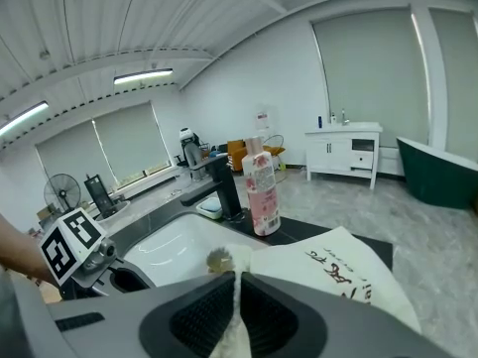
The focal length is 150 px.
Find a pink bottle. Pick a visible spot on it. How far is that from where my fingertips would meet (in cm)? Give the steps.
Where the fingertips would meet: at (228, 271), depth ≈ 10.7 cm
Pink bottle: at (257, 165), depth ≈ 26.8 cm
Ahead = object depth − fingertip depth = 26.8 − 10.7 = 16.1 cm
Right of the fingertips ≈ 4.3 cm
Down from the fingertips ≈ -11.9 cm
Distance = √(ahead² + right² + down²) = √(16.1² + 4.3² + (-11.9)²) = 20.5 cm
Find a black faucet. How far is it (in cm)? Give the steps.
Position in the image: (221, 183)
Opposite edges: (181, 199), (234, 184)
Apparent span = √((234 − 181)² + (199 − 184)²) = 55 px
True span ≈ 14.4 cm
Depth = focal length × true span ÷ apparent span = 150 × 14.4 ÷ 55 = 39.3 cm
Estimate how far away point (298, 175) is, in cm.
248.1
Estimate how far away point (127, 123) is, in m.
3.38
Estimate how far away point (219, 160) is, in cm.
36.2
